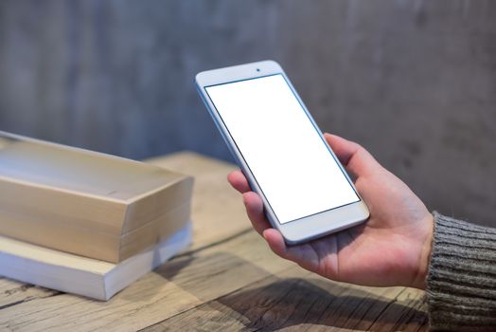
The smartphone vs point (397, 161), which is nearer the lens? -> the smartphone
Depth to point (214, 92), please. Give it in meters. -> 0.607 m
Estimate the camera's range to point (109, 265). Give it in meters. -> 0.578 m
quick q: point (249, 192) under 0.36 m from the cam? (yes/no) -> no
